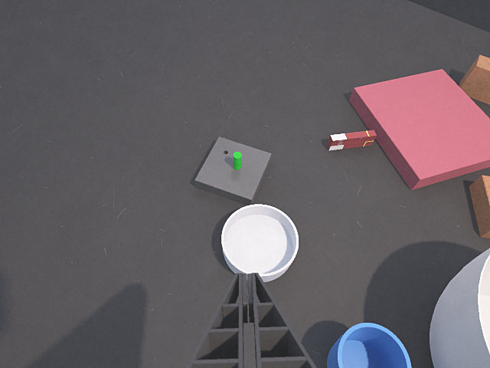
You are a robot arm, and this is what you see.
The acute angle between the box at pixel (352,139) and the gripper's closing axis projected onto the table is 9°.
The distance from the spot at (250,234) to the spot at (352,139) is 19.9 cm.
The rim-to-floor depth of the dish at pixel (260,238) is 2.0 cm.
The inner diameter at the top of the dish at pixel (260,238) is 8.1 cm.
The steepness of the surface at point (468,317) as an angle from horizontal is 90°.
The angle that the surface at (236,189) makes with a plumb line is 89°.
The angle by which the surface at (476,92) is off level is 90°.
